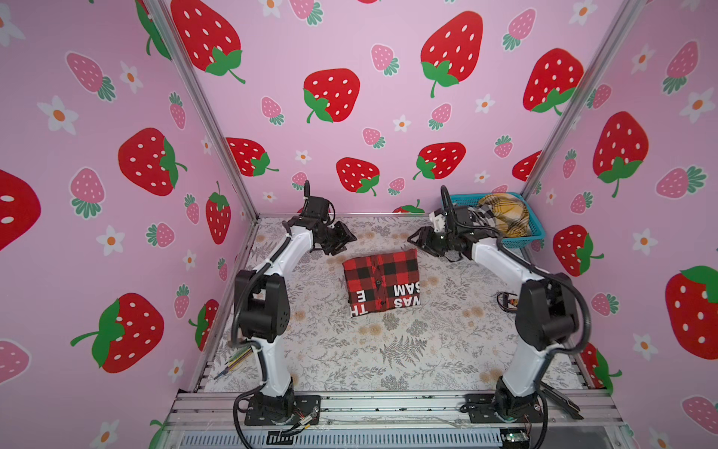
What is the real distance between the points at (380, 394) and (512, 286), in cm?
48.9
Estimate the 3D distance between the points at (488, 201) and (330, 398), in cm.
95.0
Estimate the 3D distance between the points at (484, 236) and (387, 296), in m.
0.373
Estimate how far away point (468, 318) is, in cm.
92.8
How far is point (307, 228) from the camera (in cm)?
67.0
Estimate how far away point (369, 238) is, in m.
1.155
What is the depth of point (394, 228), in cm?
119.5
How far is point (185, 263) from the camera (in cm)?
81.7
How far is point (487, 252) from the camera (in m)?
0.632
